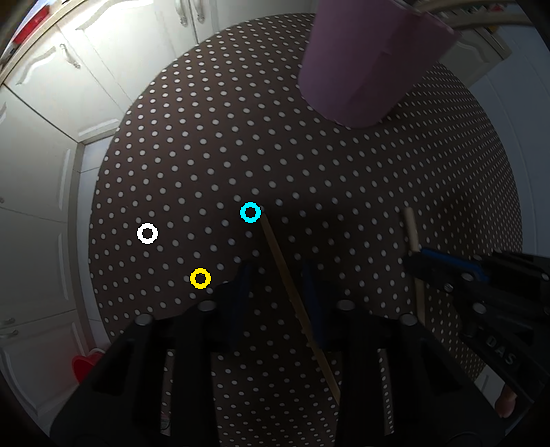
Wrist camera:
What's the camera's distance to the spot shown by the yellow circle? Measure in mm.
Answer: 117 millimeters
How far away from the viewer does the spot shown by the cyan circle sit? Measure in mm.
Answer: 126 millimeters
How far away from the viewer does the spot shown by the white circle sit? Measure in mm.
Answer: 117 millimeters
